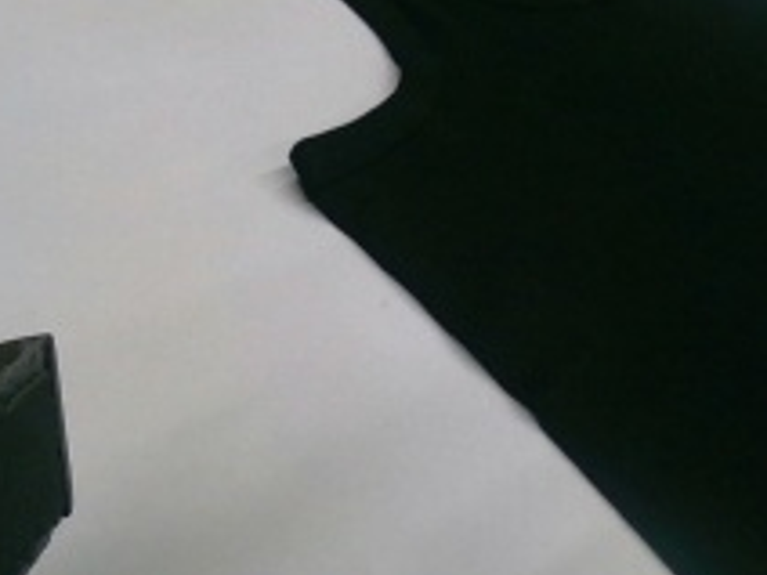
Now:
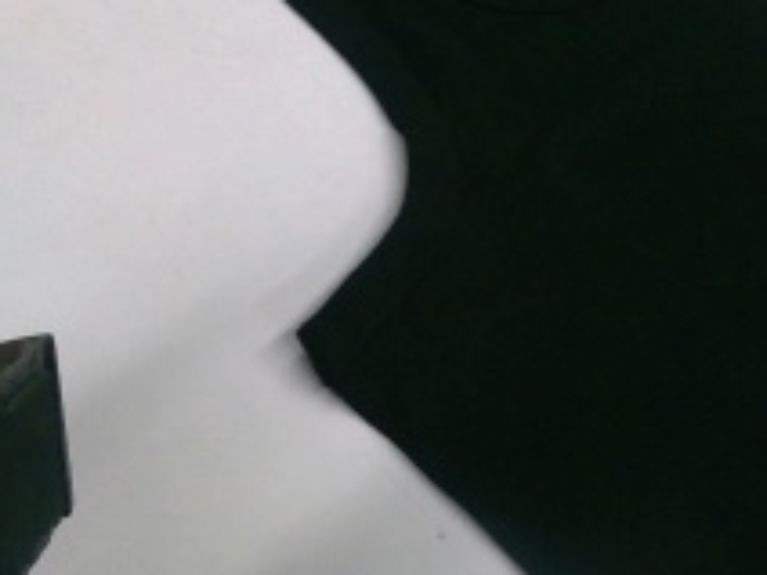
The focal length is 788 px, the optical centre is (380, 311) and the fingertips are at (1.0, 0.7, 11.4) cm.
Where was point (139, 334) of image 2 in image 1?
[168, 152]
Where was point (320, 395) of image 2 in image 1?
[302, 207]
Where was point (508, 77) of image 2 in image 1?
[493, 42]
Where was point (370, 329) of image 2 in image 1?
[347, 169]
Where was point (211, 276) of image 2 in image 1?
[231, 125]
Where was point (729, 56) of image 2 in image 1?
[686, 52]
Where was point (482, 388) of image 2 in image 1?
[436, 217]
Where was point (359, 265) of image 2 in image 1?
[345, 126]
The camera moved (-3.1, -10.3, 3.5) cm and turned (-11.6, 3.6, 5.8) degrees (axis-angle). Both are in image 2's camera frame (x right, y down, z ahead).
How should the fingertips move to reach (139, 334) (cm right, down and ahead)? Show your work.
Match in image 1: (168, 152)
Lens distortion: small
With the camera's turn undone = (168, 152) rotated by (11.6, -3.6, -5.8) degrees = (74, -1)
Shift in y = -1 - 334 = -335 px
Pixels from centre = -1 - 311 = -312 px
Depth = (focal length · move down - pixels from centre · move ahead) / shift = (788 · (-10.3) - (-312) · 3.5) / (-335) = (-8116.4 - (-1092)) / (-335) = -7024.4 / (-335) = 21.0 cm
Right of the camera = (x - centre x) · depth / focal length = (139 - 380) · 21.0 / 788 = -6.4 cm
Down from the camera = (y - centre y) · depth / focal length = (334 - 311) · 21.0 / 788 = 0.6 cm
From the fingertips = (right, down, depth) - fingertips = (-6.4, 0.6, 21.0) - (1.0, 0.7, 11.4) = (-7.4, -0.1, 9.6) cm
Between the fingers? no
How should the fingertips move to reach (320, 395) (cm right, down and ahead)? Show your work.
Match in image 1: (302, 207)
Lens distortion: small
With the camera's turn undone = (302, 207) rotated by (11.6, -3.6, -5.8) degrees = (227, 48)
Shift in y = 48 - 395 = -347 px
Pixels from centre = 48 - 311 = -263 px
Depth = (focal length · move down - pixels from centre · move ahead) / shift = (788 · (-10.3) - (-263) · 3.5) / (-347) = (-8116.4 - (-920.5)) / (-347) = -7195.9 / (-347) = 20.7 cm
Right of the camera = (x - centre x) · depth / focal length = (320 - 380) · 20.7 / 788 = -1.6 cm
Down from the camera = (y - centre y) · depth / focal length = (395 - 311) · 20.7 / 788 = 2.2 cm
From the fingertips = (right, down, depth) - fingertips = (-1.6, 2.2, 20.7) - (1.0, 0.7, 11.4) = (-2.6, 1.5, 9.3) cm
Between the fingers? no
